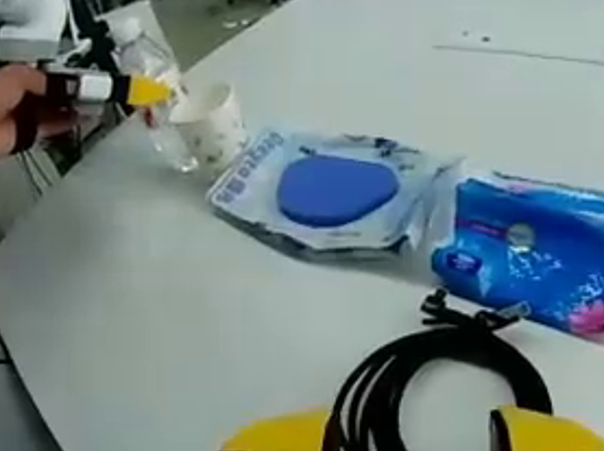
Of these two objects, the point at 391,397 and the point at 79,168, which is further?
the point at 79,168

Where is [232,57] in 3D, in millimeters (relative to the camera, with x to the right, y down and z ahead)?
(-126, -278, 736)

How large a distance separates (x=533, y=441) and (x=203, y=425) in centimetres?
23.1

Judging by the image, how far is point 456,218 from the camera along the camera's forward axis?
283 millimetres

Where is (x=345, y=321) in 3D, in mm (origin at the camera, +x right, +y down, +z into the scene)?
(26, 61, 286)

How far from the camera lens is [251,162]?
0.424 metres

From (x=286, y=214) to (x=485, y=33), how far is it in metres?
0.351

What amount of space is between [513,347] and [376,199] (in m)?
0.158

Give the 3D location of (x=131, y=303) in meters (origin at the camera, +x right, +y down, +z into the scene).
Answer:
(-0.150, 0.067, 0.377)

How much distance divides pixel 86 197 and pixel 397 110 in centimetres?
41.4

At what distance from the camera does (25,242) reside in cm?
55.5

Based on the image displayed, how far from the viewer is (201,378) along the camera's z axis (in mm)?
296

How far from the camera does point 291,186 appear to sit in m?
0.390

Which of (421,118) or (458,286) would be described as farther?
(421,118)

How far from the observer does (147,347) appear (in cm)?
33.5

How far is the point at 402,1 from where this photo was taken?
67.8cm

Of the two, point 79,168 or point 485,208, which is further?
point 79,168

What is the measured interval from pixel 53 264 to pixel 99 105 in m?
0.202

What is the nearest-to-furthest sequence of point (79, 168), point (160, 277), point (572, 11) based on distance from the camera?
point (160, 277)
point (572, 11)
point (79, 168)

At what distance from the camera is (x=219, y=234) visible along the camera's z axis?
39.8 centimetres

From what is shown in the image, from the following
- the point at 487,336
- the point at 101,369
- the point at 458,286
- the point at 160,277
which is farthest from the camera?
the point at 160,277

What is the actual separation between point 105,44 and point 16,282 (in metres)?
0.464

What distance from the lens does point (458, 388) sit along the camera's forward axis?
22.4 centimetres
